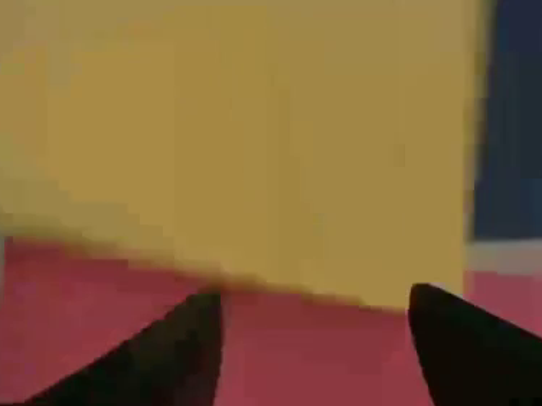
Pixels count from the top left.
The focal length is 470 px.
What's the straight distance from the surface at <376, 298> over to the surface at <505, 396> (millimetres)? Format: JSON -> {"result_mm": 148}
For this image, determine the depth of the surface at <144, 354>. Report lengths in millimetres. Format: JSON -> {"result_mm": 67}
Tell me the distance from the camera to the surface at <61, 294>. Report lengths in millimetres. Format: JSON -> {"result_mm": 216}
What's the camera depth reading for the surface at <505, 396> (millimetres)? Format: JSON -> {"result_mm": 67}
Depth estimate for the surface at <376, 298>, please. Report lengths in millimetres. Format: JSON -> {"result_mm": 214}
